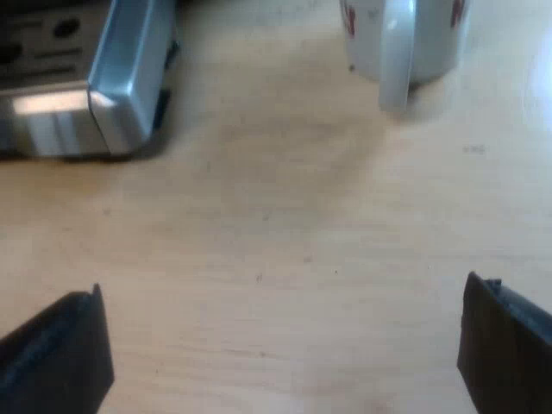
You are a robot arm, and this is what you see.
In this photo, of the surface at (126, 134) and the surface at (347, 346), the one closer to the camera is the surface at (347, 346).
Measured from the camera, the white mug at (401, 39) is 27.4 cm away.
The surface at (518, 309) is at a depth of 9.1 cm.
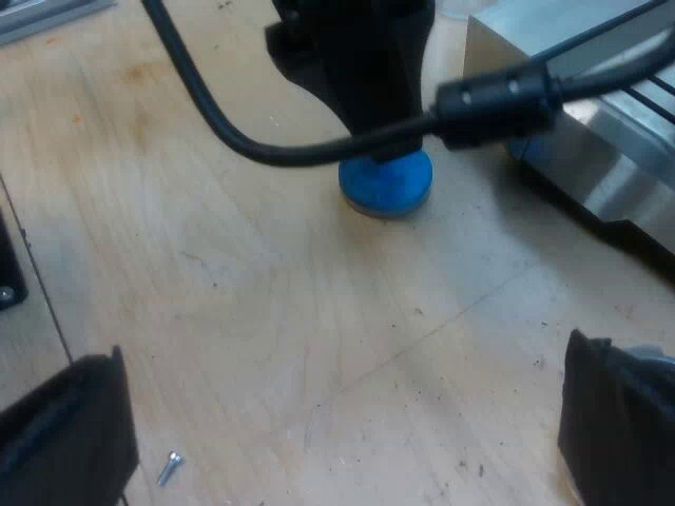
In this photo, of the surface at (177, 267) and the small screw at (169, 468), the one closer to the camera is the small screw at (169, 468).
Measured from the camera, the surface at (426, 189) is 33.6 cm away.
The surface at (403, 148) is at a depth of 26.7 cm.
